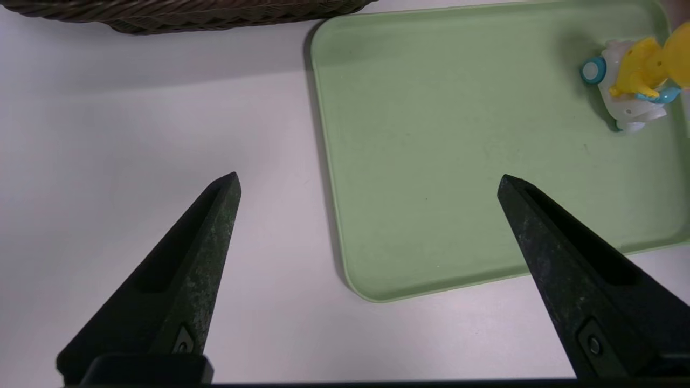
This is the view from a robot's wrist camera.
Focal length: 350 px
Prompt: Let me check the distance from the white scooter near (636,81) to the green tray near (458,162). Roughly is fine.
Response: 17 cm

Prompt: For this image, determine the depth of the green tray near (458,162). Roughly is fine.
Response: 34 cm

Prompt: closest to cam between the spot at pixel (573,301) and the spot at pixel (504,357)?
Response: The spot at pixel (573,301)

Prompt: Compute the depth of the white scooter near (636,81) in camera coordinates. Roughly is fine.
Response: 32 cm

